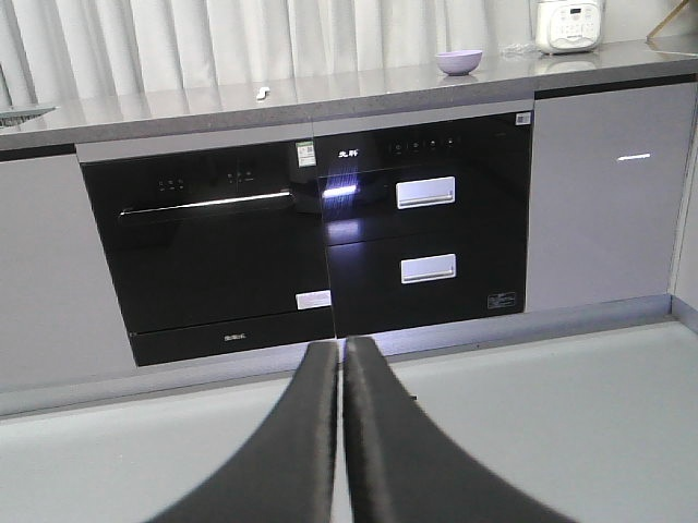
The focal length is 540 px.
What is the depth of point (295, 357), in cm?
164.9
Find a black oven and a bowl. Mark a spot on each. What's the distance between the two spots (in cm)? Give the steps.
Black oven: pixel (425, 202), depth ≈ 149.7 cm
Bowl: pixel (454, 62), depth ≈ 149.7 cm
Gap in the image plane ≈ 39.1 cm
Depth gap = 149.7 − 149.7 = 0.0 cm
Total distance = √(gap in the image plane² + depth gap²) = √(39.1² + 0.0²) = 39.1 cm
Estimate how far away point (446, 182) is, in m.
1.482
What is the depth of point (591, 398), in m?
1.441
